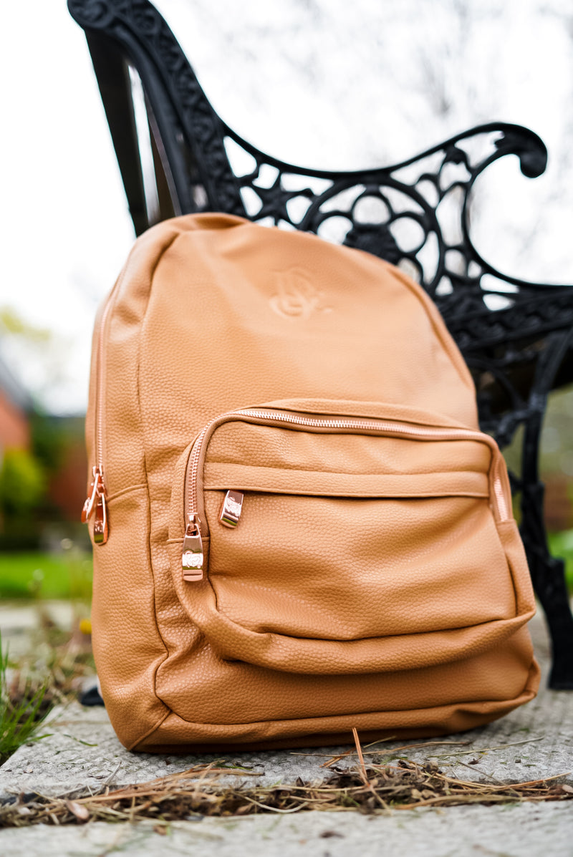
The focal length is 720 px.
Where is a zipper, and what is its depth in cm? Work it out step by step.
Pixel: (318, 426)
Edge pixels: (185, 485), (488, 436)
Apparent size = √((488 − 185)² + (485 − 436)²) = 307 px
True size ≈ 21.7 cm
Depth = focal length × true size / apparent size = 720 × 21.7 / 307 = 50.9 cm
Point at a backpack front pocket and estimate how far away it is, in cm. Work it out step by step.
Pixel: (342, 542)
Edge pixels: (172, 521), (507, 562)
Apparent size = √((507 − 172)² + (562 − 521)²) = 337 px
True size ≈ 22.7 cm
Depth = focal length × true size / apparent size = 720 × 22.7 / 337 = 48.5 cm
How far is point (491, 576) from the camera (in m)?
0.515
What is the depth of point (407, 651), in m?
0.475
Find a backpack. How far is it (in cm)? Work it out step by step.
Pixel: (292, 501)
Edge pixels: (198, 214), (369, 737)
Apparent size = √((369 − 198)² + (737 − 214)²) = 550 px
True size ≈ 38.6 cm
Depth = focal length × true size / apparent size = 720 × 38.6 / 550 = 50.5 cm
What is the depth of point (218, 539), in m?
0.462
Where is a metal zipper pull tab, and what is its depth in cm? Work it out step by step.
Pixel: (99, 507)
Edge pixels: (95, 467), (99, 543)
Apparent size = √((99 − 95)² + (543 − 467)²) = 76 px
True size ≈ 5.5 cm
Depth = focal length × true size / apparent size = 720 × 5.5 / 76 = 52.1 cm
